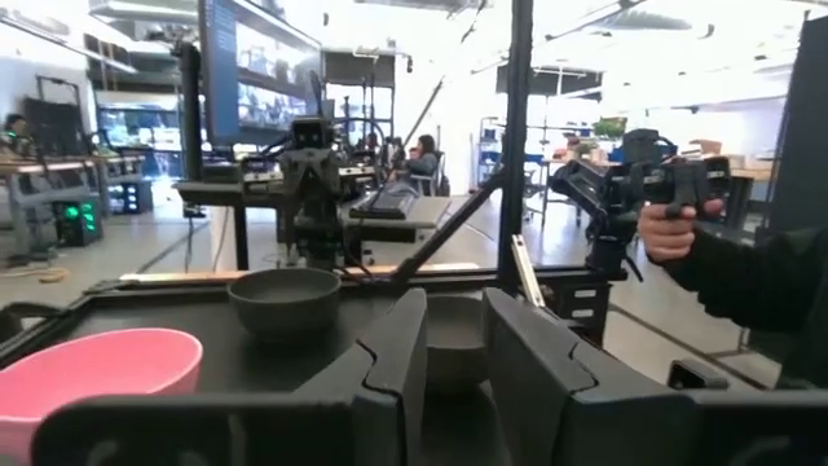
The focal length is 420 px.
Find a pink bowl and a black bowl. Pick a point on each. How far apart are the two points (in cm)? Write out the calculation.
Pink bowl: at (136, 361), depth ≈ 42.2 cm
Black bowl: at (282, 303), depth ≈ 52.2 cm
Difference in the image plane ≈ 12.6 cm
Depth difference = 52.2 - 42.2 = 10.0 cm
Straight-line distance = √(difference in the image plane² + depth difference²) = √(12.6² + 10.0²) = 16.1 cm
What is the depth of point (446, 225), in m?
0.817
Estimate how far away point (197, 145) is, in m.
1.268
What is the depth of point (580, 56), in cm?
519.2
